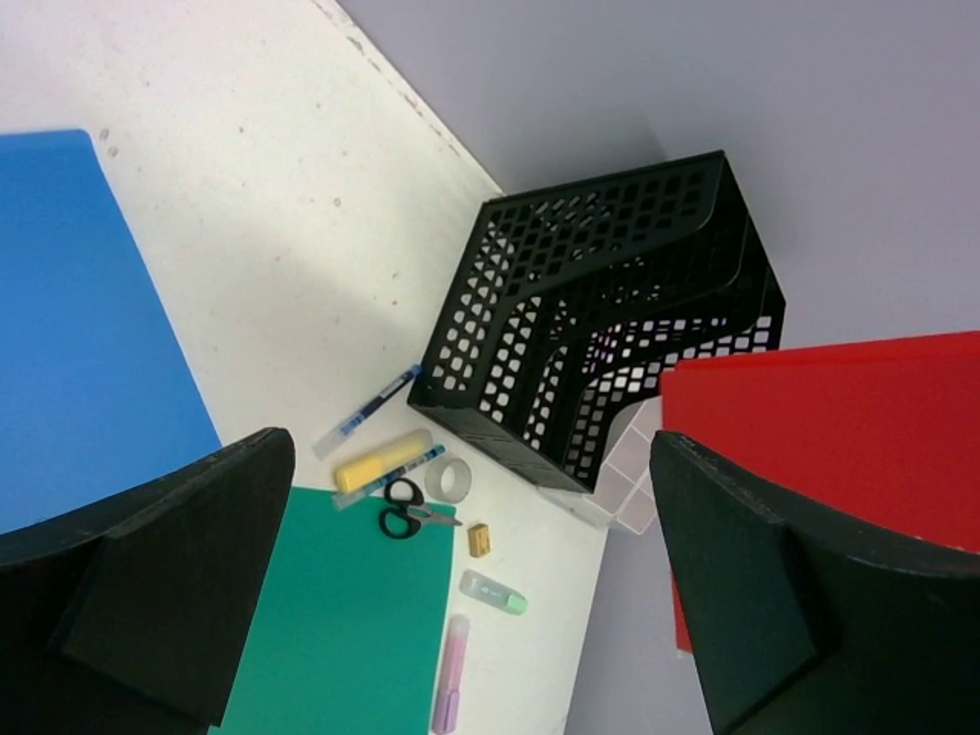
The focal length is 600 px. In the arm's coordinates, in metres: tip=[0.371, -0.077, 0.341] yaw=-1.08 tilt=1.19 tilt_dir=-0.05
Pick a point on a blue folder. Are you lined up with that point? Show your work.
Blue folder: pixel (103, 414)
Where the gripper would land, going straight down: (48, 417)
Offset right in the image ≈ 0.029 m
Offset up in the image ≈ 0.001 m
Image right, in the arm's axes = (cos(yaw), sin(yaw)) = (cos(-1.08), sin(-1.08)) = (0.471, -0.882)
Image up, in the arm's axes = (-sin(yaw), cos(yaw)) = (0.882, 0.471)
Move = offset right · image right + offset up · image up = 0.029 · (0.471, -0.882) + 0.001 · (0.882, 0.471) = (0.015, -0.025) m
Goal = tip + move = (0.371, -0.077) + (0.015, -0.025) = (0.386, -0.102) m
Distance to move = √(0.015² + (-0.025)²) = 0.029 m
Lined up (within 0.02 m)? 0.029 ≥ 0.02, so no
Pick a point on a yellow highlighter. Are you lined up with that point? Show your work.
Yellow highlighter: pixel (352, 475)
Where the gripper would land, going straight down: (48, 417)
Offset right in the image ≈ 0.224 m
Offset up in the image ≈ -0.058 m
Image right, in the arm's axes = (cos(yaw), sin(yaw)) = (cos(-1.08), sin(-1.08)) = (0.471, -0.882)
Image up, in the arm's axes = (-sin(yaw), cos(yaw)) = (0.882, 0.471)
Move = offset right · image right + offset up · image up = 0.224 · (0.471, -0.882) + (-0.058) · (0.882, 0.471) = (0.054, -0.225) m
Goal = tip + move = (0.371, -0.077) + (0.054, -0.225) = (0.425, -0.302) m
Distance to move = √(0.054² + (-0.225)²) = 0.231 m
Lined up (within 0.02 m)? 0.231 ≥ 0.02, so no
